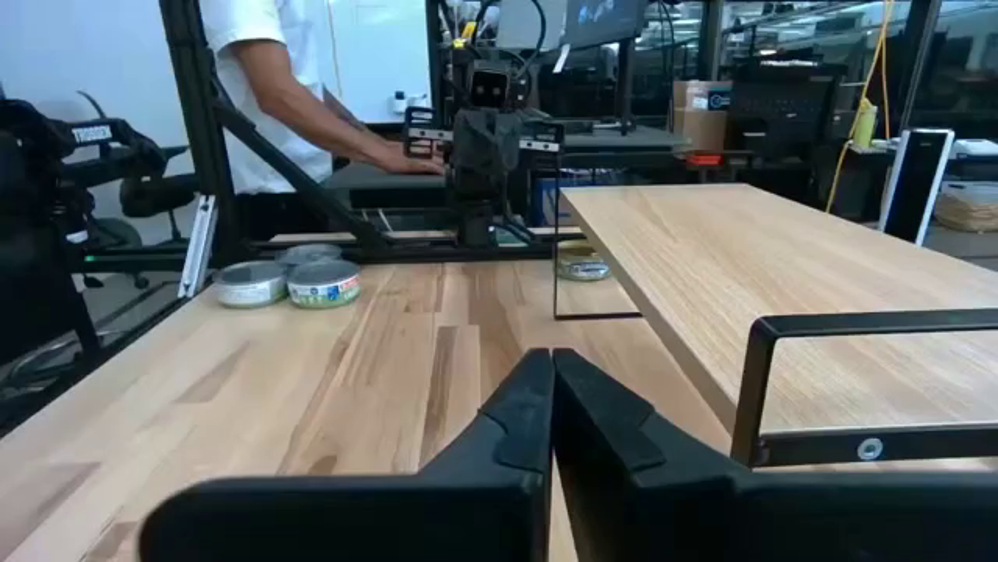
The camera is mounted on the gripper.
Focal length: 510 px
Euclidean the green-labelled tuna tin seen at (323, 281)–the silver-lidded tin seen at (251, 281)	0.086 meters.
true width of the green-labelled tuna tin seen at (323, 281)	0.081 meters.
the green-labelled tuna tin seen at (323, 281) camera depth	0.607 meters.
